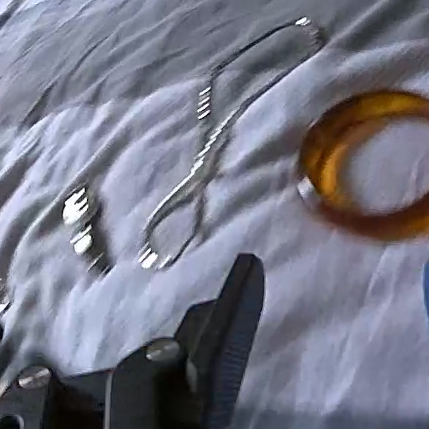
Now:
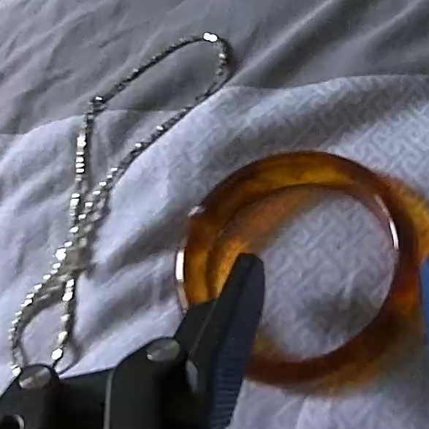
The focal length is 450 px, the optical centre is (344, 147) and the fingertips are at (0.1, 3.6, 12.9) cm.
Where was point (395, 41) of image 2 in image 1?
out of view
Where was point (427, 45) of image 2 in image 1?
out of view
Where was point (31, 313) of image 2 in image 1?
[162, 214]
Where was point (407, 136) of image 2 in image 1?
out of view
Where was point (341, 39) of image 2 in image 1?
[402, 17]
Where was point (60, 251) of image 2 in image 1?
[190, 168]
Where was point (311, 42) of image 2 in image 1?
[380, 20]
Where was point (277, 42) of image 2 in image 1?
[355, 22]
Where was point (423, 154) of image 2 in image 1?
out of view
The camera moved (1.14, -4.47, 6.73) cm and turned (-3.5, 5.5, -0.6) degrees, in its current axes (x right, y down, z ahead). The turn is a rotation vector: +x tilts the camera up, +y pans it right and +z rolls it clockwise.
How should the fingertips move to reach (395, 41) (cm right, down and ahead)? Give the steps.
In image 1: out of view, so can't triangulate
Estimated depth ≈ 17.5 cm
Right of the camera = (x − centre x) × depth / focal length = (395 − 344) × 17.5 / 450 = 2.0 cm
Down from the camera = (y − centre y) × depth / focal length = (41 − 147) × 17.5 / 450 = -4.1 cm
Offset = (right, down, depth) − fingertips = (2.0, -4.1, 17.5) − (0.1, 3.6, 12.9) = (1.9, -7.7, 4.6) cm
If I closed now, would that point be between the fingertips? no
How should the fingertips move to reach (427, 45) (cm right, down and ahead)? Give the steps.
In image 1: out of view, so can't triangulate
Estimated depth ≈ 17.1 cm
Right of the camera ≈ 3.3 cm
Down from the camera ≈ -4.0 cm
Offset = (right, down, depth) − fingertips = (3.3, -4.0, 17.1) − (0.1, 3.6, 12.9) = (3.2, -7.6, 4.2) cm
If I closed now, would that point be between the fingertips? no
